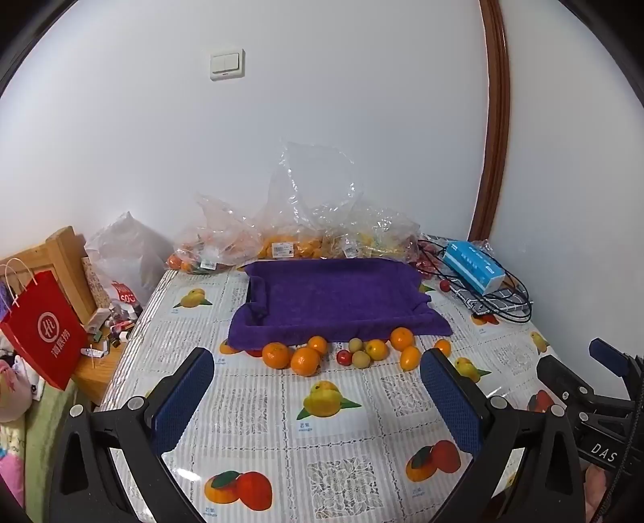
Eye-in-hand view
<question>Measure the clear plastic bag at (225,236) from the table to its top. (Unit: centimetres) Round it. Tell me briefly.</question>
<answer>It stands 17 cm high.</answer>
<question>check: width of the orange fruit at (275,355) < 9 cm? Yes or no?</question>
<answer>yes</answer>
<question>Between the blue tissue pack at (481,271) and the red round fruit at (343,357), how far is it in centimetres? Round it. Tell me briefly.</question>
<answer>Around 39 cm, point to point.</answer>
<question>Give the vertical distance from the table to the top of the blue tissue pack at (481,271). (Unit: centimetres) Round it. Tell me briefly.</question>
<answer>Its top is 8 cm up.</answer>
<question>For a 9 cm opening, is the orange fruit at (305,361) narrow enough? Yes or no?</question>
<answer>yes</answer>
